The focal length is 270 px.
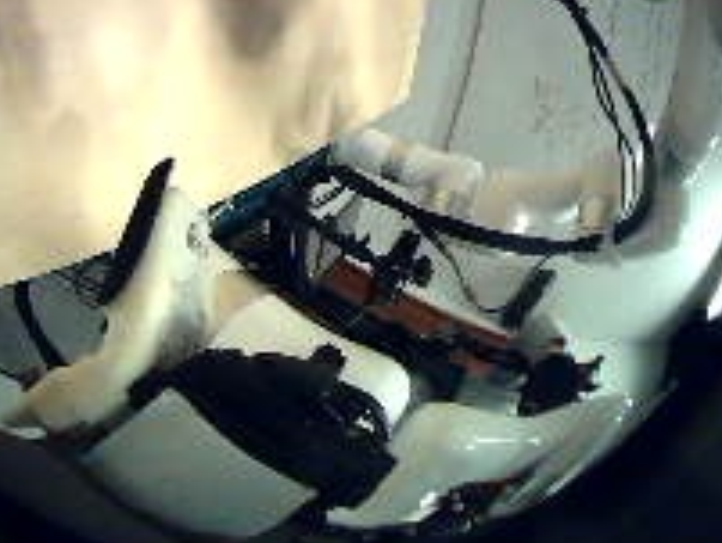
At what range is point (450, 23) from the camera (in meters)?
0.855

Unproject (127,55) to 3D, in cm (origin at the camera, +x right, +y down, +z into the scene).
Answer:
(-15.7, -11.9, 9.8)

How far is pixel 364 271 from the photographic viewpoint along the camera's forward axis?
1.900m

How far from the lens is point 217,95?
19.0 cm

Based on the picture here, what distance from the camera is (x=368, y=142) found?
0.548 meters

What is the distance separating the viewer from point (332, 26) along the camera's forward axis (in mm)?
264

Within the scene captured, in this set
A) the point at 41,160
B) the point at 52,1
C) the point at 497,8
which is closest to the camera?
the point at 52,1

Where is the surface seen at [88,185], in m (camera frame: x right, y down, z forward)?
(-0.204, -0.031, 0.147)

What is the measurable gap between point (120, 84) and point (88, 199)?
0.102m

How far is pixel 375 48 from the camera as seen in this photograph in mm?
411

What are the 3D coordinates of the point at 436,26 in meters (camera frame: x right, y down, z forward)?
(0.418, -0.959, 0.880)

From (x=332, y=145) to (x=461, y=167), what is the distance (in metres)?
0.274

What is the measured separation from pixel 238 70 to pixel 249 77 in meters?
0.018

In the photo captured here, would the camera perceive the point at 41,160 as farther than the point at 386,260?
No

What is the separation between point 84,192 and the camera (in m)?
0.148

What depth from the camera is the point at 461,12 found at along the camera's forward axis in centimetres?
80.7

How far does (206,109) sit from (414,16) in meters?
0.679

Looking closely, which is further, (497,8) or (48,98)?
(497,8)

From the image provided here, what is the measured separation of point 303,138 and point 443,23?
1.056 meters

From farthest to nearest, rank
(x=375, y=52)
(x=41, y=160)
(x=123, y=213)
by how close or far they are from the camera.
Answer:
1. (x=375, y=52)
2. (x=123, y=213)
3. (x=41, y=160)

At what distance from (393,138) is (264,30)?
409mm

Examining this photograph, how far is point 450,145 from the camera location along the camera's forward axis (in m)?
1.285

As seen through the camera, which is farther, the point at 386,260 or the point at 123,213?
the point at 386,260
